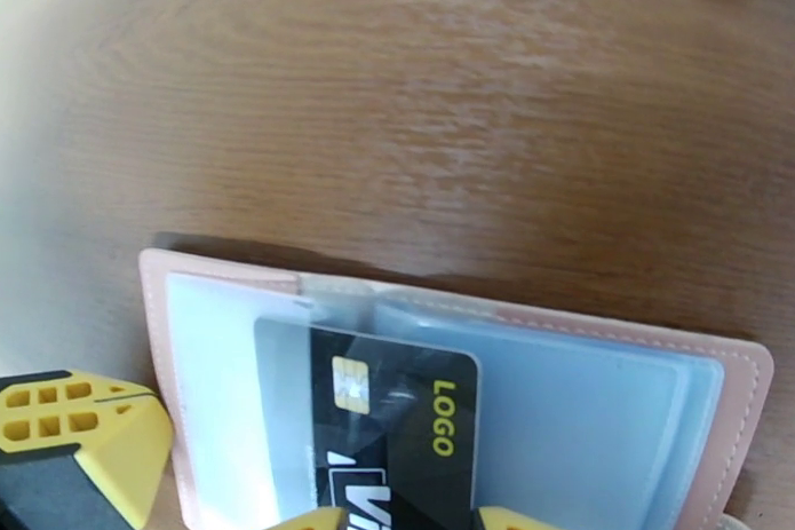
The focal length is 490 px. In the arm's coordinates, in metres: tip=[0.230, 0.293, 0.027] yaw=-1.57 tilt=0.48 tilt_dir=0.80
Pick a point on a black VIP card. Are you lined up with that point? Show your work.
Black VIP card: pixel (394, 403)
Where the gripper would land: (441, 507)
Offset right in the image ≈ -0.010 m
Offset up in the image ≈ 0.023 m
Image right, in the arm's axes = (cos(yaw), sin(yaw)) = (cos(-1.57), sin(-1.57)) = (0.001, -1.000)
Image up, in the arm's axes = (-sin(yaw), cos(yaw)) = (1.000, 0.001)
Move = offset right * image right + offset up * image up = -0.010 * (0.001, -1.000) + 0.023 * (1.000, 0.001) = (0.023, 0.010) m
Goal = tip + move = (0.230, 0.293) + (0.023, 0.010) = (0.253, 0.303) m
Distance to move = sqrt(0.023^2 + 0.010^2) = 0.025 m
Lined up (within 0.02 m)? 0.025 >= 0.02, so no
